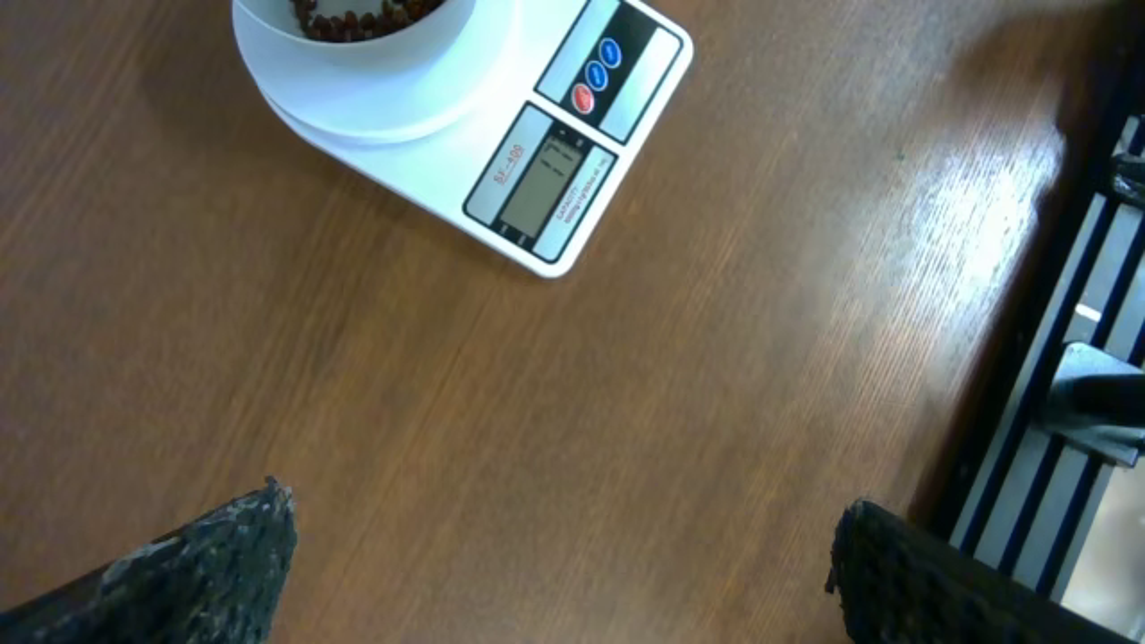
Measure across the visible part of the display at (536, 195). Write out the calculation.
True size ≈ 5.1 cm
Endpoints: (517, 228), (567, 143)
Apparent size = sqrt((567 - 517)^2 + (228 - 143)^2) = 99 px
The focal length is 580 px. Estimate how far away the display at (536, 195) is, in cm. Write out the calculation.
Depth = focal length * true size / apparent size = 580 * 5.1 / 99 = 29.9 cm
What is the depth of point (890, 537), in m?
0.084
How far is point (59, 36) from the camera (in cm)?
32.7
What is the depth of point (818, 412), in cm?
30.5
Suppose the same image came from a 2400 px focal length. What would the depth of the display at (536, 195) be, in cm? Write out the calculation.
Depth = focal length * true size / apparent size = 2400 * 5.1 / 99 = 123.6 cm
